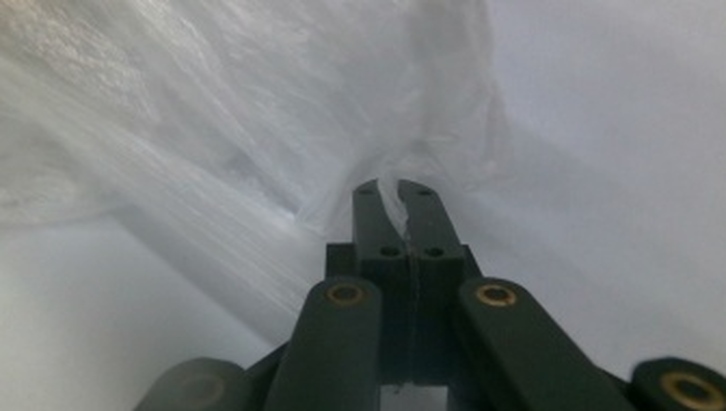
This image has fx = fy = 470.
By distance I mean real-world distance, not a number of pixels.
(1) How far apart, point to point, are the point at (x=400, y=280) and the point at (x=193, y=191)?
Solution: Around 8 cm.
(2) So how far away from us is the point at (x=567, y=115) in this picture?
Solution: Around 15 cm.
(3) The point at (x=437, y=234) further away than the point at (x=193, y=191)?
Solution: No.
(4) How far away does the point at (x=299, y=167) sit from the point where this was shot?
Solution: Around 13 cm.
